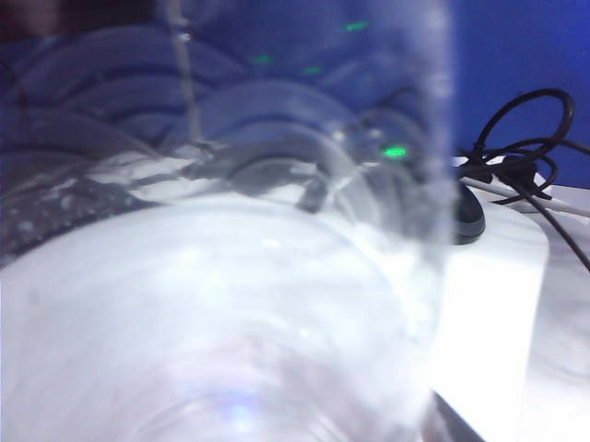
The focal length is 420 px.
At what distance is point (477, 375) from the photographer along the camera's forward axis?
0.617 ft

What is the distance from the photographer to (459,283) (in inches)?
9.40
